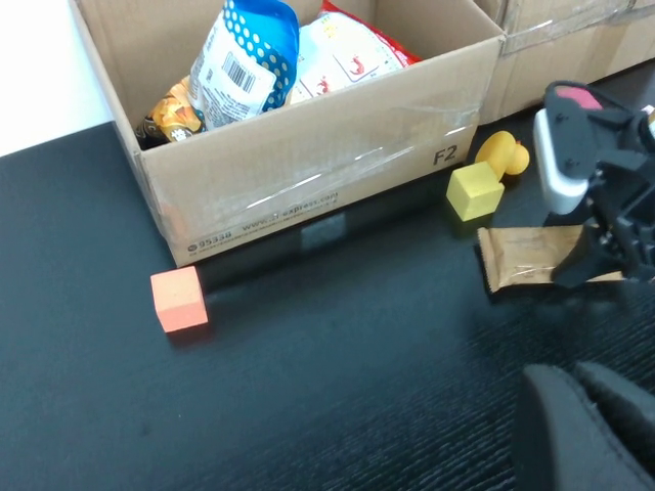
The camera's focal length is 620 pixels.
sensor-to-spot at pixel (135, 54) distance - 59.8 cm
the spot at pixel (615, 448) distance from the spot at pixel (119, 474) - 44.3 cm
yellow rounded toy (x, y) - (504, 153)
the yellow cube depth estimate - 58.4 cm
